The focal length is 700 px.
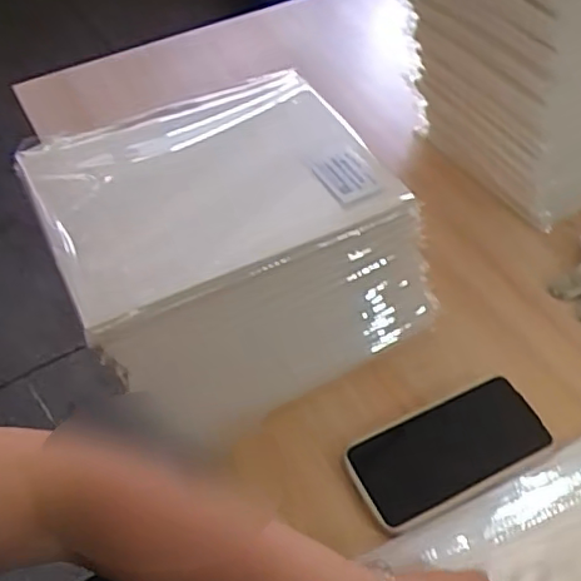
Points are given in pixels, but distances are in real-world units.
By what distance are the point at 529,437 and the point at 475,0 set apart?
1.257 feet

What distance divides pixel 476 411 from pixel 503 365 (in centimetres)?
6.1

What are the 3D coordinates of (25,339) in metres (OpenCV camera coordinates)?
(-0.616, 0.115, 1.637)

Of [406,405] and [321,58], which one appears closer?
[406,405]

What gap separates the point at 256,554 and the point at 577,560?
0.270 meters

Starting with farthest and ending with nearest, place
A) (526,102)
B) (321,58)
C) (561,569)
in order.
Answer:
1. (321,58)
2. (526,102)
3. (561,569)

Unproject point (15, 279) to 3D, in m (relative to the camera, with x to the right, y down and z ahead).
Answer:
(-0.638, -0.024, 1.636)

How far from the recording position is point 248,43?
3.132ft

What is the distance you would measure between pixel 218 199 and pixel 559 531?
0.361 m

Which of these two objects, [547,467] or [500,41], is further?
[500,41]

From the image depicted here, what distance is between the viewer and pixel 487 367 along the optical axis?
610 mm

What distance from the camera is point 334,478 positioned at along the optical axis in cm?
55.1

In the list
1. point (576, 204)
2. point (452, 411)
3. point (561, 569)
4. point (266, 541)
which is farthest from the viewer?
point (576, 204)

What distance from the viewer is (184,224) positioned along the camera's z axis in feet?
1.703

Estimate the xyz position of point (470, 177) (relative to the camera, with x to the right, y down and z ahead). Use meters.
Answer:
(0.191, -0.120, 0.745)

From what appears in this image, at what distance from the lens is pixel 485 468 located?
1.789 ft

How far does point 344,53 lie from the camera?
975mm

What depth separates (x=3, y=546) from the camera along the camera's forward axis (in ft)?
1.292

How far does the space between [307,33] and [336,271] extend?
560 mm

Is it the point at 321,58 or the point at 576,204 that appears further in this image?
the point at 321,58

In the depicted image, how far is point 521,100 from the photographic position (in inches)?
25.39

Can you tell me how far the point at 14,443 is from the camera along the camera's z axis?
379mm

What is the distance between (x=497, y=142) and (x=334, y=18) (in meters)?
0.386
